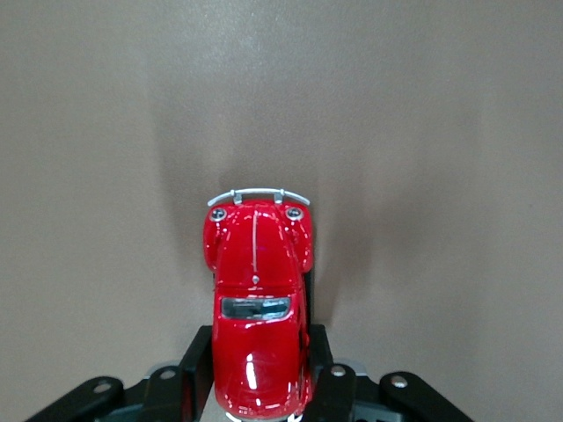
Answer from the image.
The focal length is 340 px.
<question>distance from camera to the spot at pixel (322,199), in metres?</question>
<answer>0.153 metres or so.</answer>
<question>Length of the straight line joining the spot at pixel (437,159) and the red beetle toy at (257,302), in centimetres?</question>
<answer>Approximately 9.8 centimetres.</answer>
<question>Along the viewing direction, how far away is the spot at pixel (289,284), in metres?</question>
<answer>Close to 0.134 metres.</answer>
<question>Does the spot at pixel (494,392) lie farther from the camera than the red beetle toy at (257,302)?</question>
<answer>yes</answer>
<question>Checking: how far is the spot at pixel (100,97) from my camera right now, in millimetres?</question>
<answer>I'd say 147 millimetres.</answer>
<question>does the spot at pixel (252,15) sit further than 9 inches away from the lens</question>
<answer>no</answer>
